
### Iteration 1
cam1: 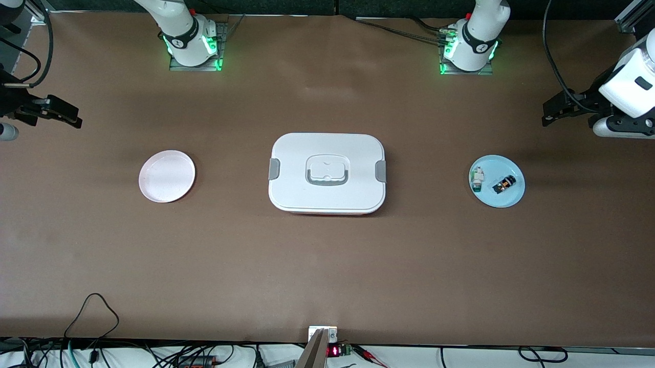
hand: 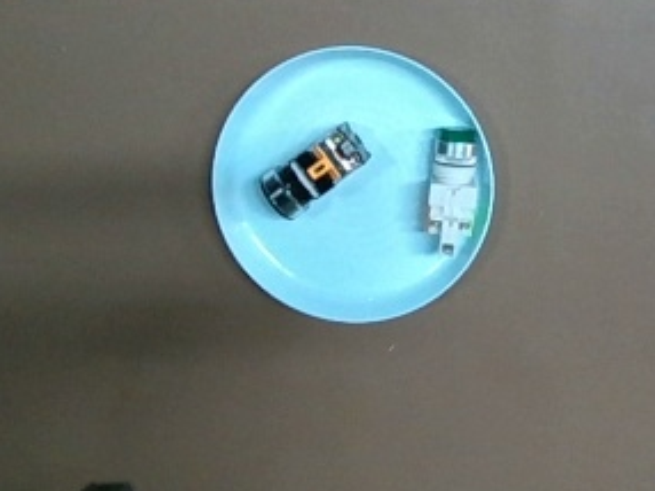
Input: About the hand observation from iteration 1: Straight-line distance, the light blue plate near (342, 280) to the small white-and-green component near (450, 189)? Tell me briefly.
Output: I get 107 mm.

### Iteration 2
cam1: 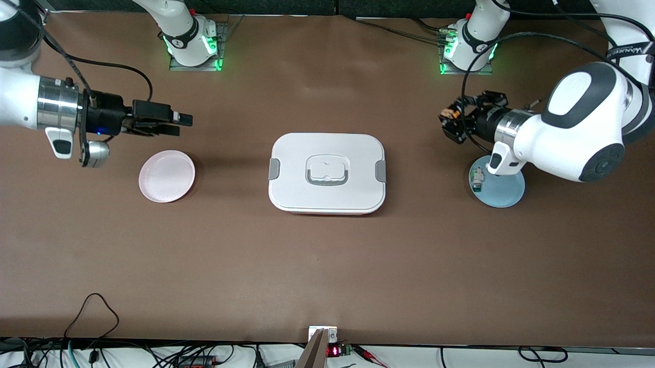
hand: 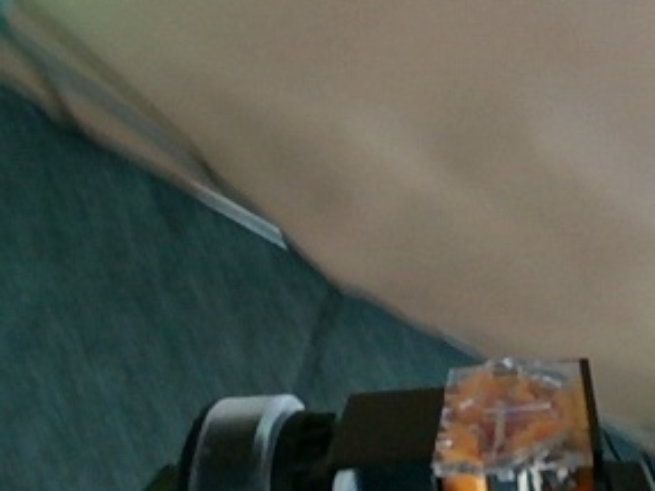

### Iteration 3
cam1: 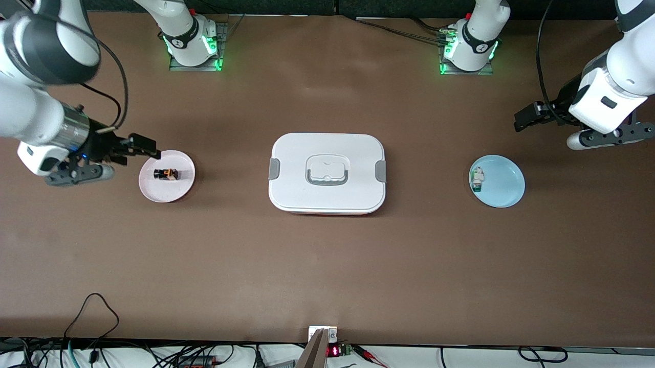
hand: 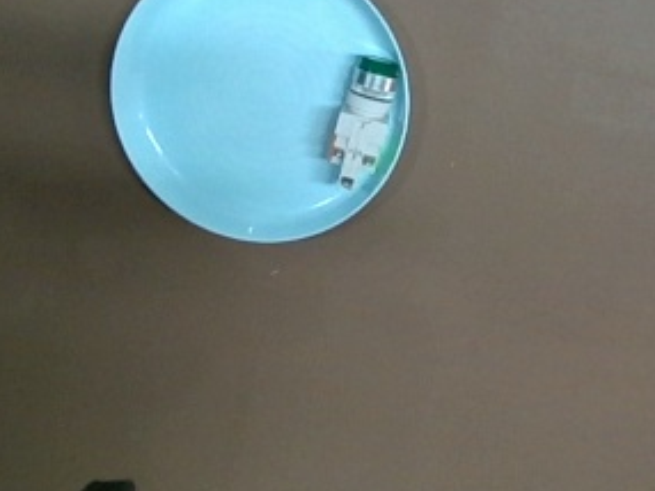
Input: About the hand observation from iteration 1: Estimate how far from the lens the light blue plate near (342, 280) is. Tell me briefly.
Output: Looks like 619 mm.
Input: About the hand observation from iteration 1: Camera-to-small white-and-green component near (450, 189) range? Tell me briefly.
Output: The depth is 560 mm.
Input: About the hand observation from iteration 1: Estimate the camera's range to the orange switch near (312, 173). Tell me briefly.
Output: About 569 mm from the camera.
